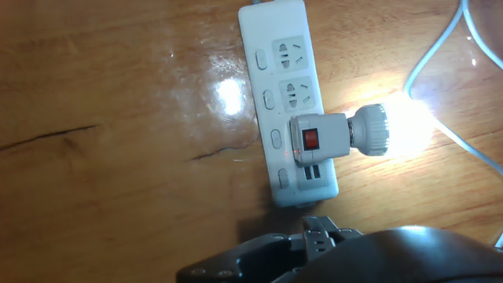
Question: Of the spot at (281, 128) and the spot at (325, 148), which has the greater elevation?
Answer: the spot at (325, 148)

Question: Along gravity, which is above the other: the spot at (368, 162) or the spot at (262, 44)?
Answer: the spot at (262, 44)

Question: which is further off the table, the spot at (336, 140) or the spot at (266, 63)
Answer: the spot at (336, 140)

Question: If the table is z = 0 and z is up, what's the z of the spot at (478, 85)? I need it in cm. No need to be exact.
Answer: 0 centimetres

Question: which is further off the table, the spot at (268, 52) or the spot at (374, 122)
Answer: the spot at (374, 122)

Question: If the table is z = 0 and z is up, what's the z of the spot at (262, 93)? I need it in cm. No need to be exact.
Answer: 3 centimetres

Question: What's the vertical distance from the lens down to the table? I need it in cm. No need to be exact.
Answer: 40 centimetres

